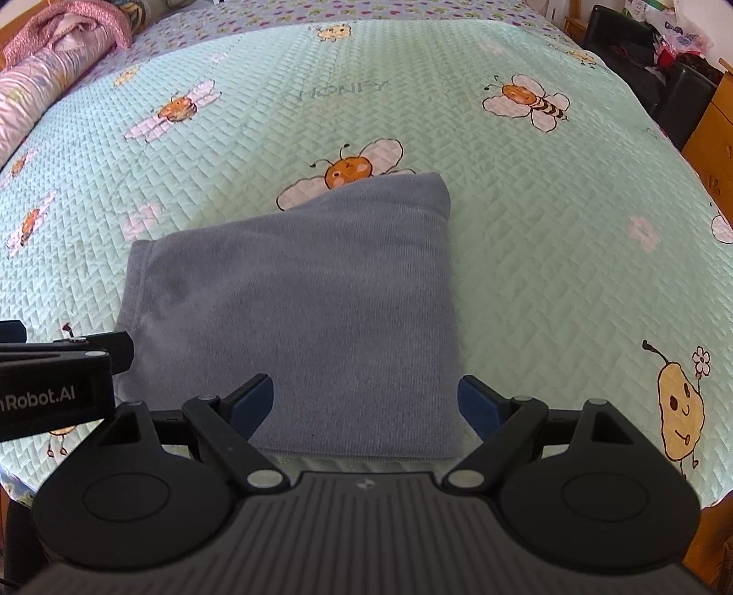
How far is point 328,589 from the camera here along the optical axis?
0.03 meters

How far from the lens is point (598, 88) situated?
0.46 m

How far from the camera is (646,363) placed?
0.758 feet

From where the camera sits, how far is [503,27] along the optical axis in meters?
0.58

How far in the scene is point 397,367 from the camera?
21.0cm

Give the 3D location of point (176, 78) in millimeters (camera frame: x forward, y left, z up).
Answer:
(522, 407, 463)

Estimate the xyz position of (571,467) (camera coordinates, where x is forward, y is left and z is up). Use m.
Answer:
(0.057, -0.043, -0.036)

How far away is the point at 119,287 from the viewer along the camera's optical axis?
0.28 meters

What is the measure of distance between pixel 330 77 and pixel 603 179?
0.42 m

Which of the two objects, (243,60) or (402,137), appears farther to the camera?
(243,60)

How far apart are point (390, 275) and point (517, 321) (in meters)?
0.11

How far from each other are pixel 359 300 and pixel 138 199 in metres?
0.33

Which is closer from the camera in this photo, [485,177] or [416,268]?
[416,268]

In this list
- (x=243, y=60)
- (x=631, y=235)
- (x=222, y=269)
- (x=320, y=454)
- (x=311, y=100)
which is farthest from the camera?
(x=243, y=60)

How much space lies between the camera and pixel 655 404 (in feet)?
0.69

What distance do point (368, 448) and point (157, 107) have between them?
650mm

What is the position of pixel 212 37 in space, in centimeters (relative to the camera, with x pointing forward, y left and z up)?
(66.4, 43.5, 72.3)

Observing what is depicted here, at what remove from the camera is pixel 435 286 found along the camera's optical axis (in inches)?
9.19

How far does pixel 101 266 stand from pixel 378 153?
33.8 centimetres

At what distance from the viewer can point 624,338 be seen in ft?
0.80

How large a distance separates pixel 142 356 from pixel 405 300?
0.626 ft

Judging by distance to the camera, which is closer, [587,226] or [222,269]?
[222,269]

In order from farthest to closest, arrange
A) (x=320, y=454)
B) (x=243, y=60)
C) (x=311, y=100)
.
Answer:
(x=243, y=60) > (x=311, y=100) > (x=320, y=454)
